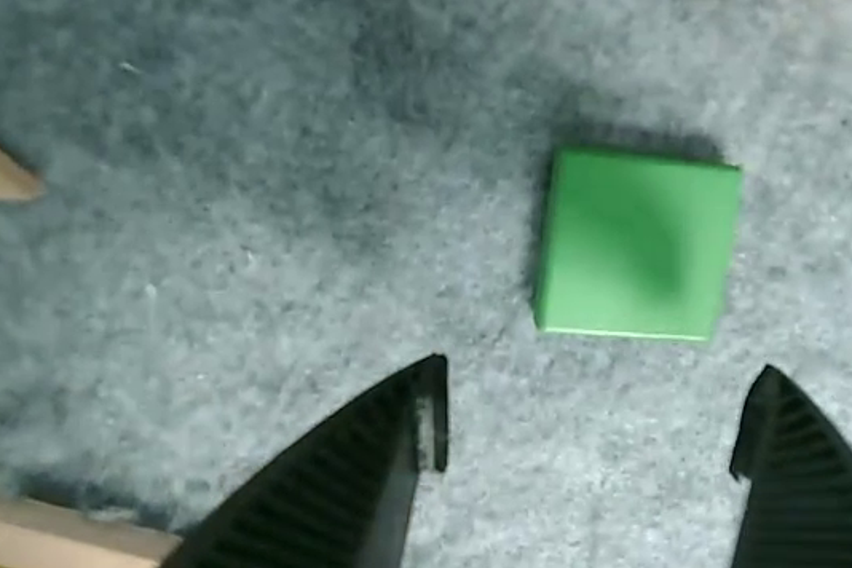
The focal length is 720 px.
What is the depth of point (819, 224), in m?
0.152
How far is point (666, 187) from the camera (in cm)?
14.2
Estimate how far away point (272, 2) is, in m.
0.136
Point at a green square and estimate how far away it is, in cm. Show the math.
Pixel: (637, 243)
Endpoints: (539, 235), (731, 259)
Size in the image = sqrt((731 - 539)^2 + (259 - 235)^2) = 193 px
Actual size: about 3.9 cm
Distance from the camera = focal length * actual size / size in the image = 720 * 3.9 / 193 = 14.5 cm
